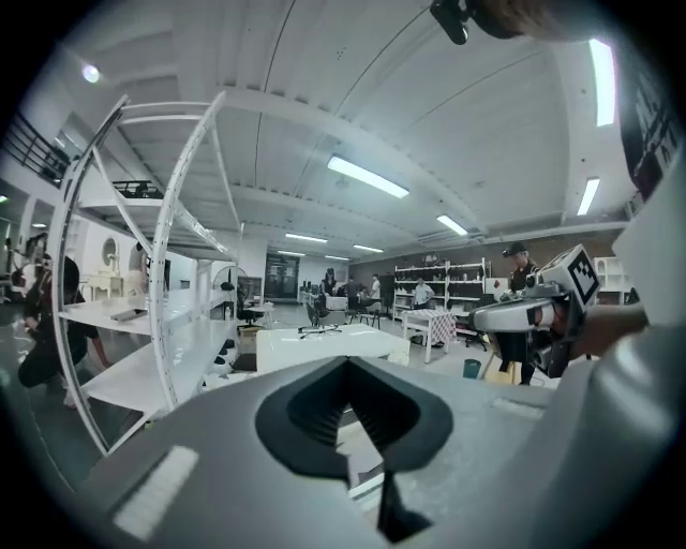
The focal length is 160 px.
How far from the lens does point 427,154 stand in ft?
5.429

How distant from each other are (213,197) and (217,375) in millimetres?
1281

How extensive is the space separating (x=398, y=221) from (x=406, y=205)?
2.787 ft

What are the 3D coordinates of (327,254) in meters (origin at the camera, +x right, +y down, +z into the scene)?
(-0.563, -0.721, 5.247)

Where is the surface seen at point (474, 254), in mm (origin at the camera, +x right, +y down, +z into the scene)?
(3516, -596, 3678)

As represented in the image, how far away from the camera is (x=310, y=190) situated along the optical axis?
2748mm

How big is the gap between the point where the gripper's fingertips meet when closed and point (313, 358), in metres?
0.271

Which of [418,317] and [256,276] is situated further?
[256,276]

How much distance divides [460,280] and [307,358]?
4562mm

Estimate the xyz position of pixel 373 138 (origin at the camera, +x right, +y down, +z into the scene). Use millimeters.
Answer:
(327, -1562, 1489)

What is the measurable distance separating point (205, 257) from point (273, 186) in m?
1.761

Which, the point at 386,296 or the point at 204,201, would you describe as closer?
the point at 204,201

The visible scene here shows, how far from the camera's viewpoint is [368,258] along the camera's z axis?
5678 millimetres

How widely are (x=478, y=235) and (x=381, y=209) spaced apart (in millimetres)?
2686

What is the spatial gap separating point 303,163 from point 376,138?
3.565 ft

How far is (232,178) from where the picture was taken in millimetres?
2206

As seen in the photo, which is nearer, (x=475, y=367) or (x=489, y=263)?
(x=475, y=367)

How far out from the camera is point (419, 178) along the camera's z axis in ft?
6.456

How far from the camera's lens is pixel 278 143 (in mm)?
1600

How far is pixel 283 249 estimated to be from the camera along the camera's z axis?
5.047m

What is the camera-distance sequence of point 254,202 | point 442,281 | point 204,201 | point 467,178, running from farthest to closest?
point 442,281 > point 254,202 > point 467,178 > point 204,201

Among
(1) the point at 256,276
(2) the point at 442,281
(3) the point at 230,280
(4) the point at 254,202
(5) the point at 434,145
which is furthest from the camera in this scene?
(1) the point at 256,276

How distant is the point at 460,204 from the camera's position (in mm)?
2543

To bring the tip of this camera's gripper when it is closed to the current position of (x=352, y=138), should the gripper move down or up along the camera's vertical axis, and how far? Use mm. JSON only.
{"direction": "up", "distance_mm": 1511}

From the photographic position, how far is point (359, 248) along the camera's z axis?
5.327m

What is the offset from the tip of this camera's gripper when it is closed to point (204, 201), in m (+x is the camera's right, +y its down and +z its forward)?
(-1.217, -0.706, 0.947)

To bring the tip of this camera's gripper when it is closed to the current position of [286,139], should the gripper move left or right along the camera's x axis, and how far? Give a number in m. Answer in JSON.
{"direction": "left", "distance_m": 0.712}
